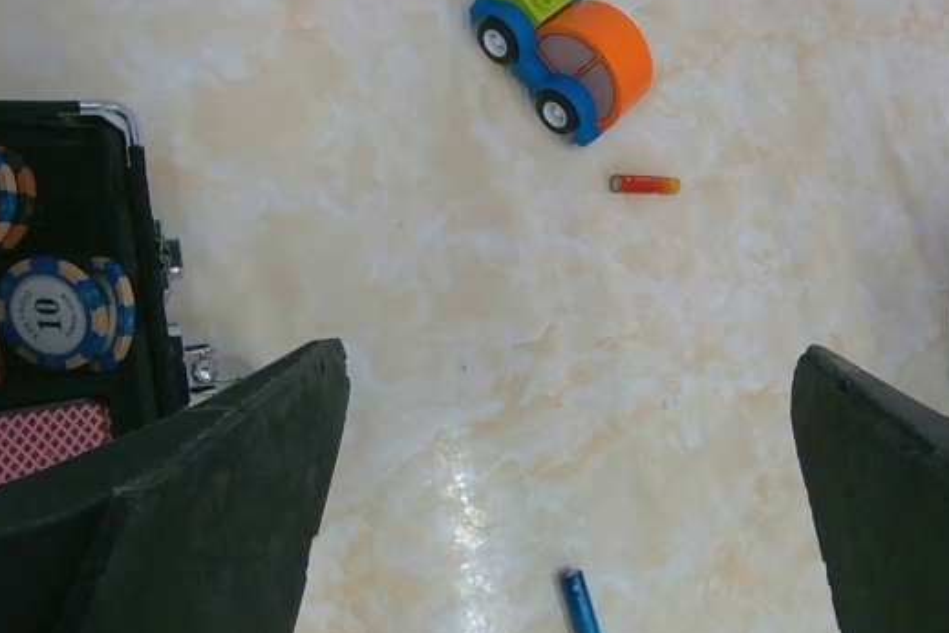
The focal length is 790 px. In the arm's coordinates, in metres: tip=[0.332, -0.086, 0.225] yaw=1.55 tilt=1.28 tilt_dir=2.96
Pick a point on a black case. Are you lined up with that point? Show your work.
Black case: at (77, 139)
Spot straight below the gripper: (307, 473)
Error right in the picture ~ -0.102 m
Error up in the picture ~ 0.104 m
Picture right, in the arm's axes = (cos(yaw), sin(yaw)) = (cos(1.55), sin(1.55)) = (0.021, 1.000)
Picture up, in the arm's axes = (-sin(yaw), cos(yaw)) = (-1.000, 0.021)
Move = error right * picture right + error up * picture up = -0.102 * (0.021, 1.000) + 0.104 * (-1.000, 0.021) = (-0.106, -0.100) m
New position = tip + move = (0.332, -0.086) + (-0.106, -0.100) = (0.226, -0.186) m
Distance to move = sqrt((-0.106)**2 + (-0.100)**2) = 0.146 m
Lined up (within 0.02 m)? 0.146 >= 0.02, so no
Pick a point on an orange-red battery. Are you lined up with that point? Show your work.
Orange-red battery: at (664, 185)
Spot straight below the gripper: (307, 473)
Error right in the picture ~ 0.178 m
Error up in the picture ~ 0.169 m
Picture right, in the arm's axes = (cos(yaw), sin(yaw)) = (cos(1.55), sin(1.55)) = (0.021, 1.000)
Picture up, in the arm's axes = (-sin(yaw), cos(yaw)) = (-1.000, 0.021)
Move = error right * picture right + error up * picture up = 0.178 * (0.021, 1.000) + 0.169 * (-1.000, 0.021) = (-0.165, 0.182) m
New position = tip + move = (0.332, -0.086) + (-0.165, 0.182) = (0.167, 0.096) m
Distance to move = sqrt((-0.165)**2 + 0.182**2) = 0.246 m
Lined up (within 0.02 m)? 0.246 >= 0.02, so no
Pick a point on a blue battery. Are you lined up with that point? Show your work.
Blue battery: at (573, 582)
Spot straight below the gripper: (307, 473)
Error right in the picture ~ 0.124 m
Error up in the picture ~ -0.042 m
Picture right, in the arm's axes = (cos(yaw), sin(yaw)) = (cos(1.55), sin(1.55)) = (0.021, 1.000)
Picture up, in the arm's axes = (-sin(yaw), cos(yaw)) = (-1.000, 0.021)
Move = error right * picture right + error up * picture up = 0.124 * (0.021, 1.000) + (-0.042) * (-1.000, 0.021) = (0.045, 0.123) m
New position = tip + move = (0.332, -0.086) + (0.045, 0.123) = (0.377, 0.037) m
Distance to move = sqrt(0.045**2 + 0.123**2) = 0.131 m
Lined up (within 0.02 m)? 0.131 >= 0.02, so no
